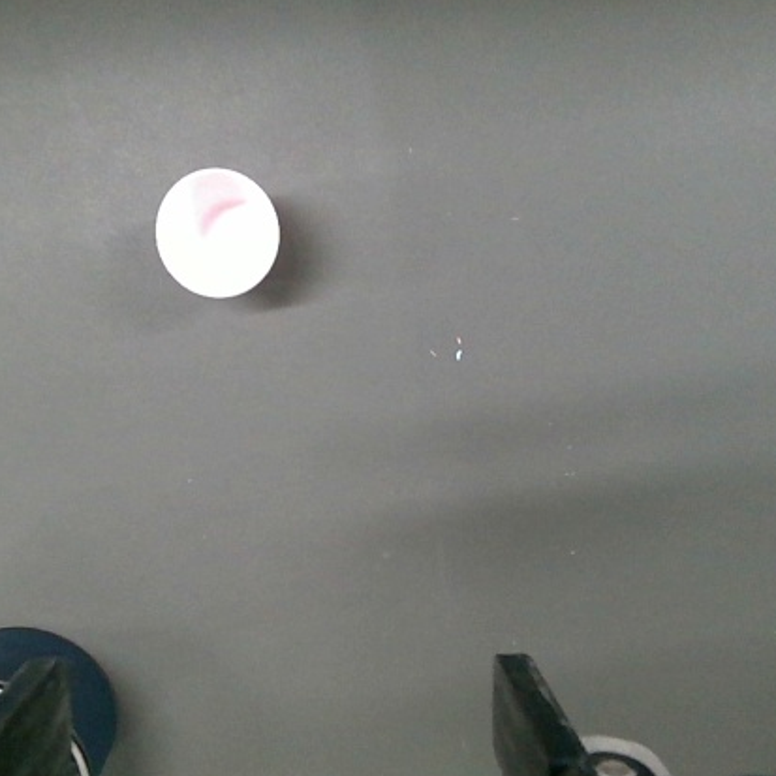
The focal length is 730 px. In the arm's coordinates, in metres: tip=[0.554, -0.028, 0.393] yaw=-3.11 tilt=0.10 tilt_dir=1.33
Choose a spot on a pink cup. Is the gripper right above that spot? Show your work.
Pink cup: at (220, 233)
Spot straight below the gripper: (329, 416)
Error right in the picture ≈ -0.069 m
Error up in the picture ≈ 0.131 m
Picture right, in the arm's axes = (cos(yaw), sin(yaw)) = (cos(-3.11), sin(-3.11)) = (-1.000, -0.032)
Picture up, in the arm's axes = (-sin(yaw), cos(yaw)) = (0.032, -1.000)
Move = error right × picture right + error up × picture up = -0.069 × (-1.000, -0.032) + 0.131 × (0.032, -1.000) = (0.073, -0.129) m
Target = tip + move = (0.554, -0.028) + (0.073, -0.129) = (0.627, -0.157) m
Distance to move = √(0.073² + (-0.129)²) = 0.148 m
Lined up (within 0.02 m)? 0.148 ≥ 0.02, so no
